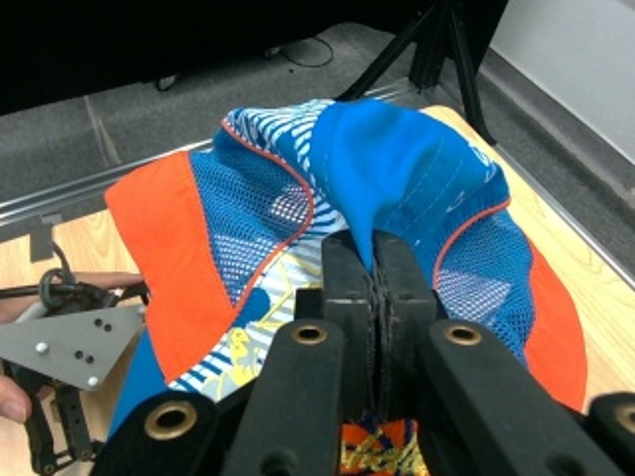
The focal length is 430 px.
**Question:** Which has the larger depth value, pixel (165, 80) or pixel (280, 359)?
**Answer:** Pixel (165, 80).

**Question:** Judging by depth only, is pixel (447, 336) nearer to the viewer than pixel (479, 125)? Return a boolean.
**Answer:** True

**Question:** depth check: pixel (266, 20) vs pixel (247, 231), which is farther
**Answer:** Pixel (266, 20).

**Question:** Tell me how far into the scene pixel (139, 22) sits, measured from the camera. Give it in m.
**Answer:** Approximately 1.27 metres.

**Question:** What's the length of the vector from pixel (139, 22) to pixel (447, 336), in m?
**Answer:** Approximately 1.47 metres.

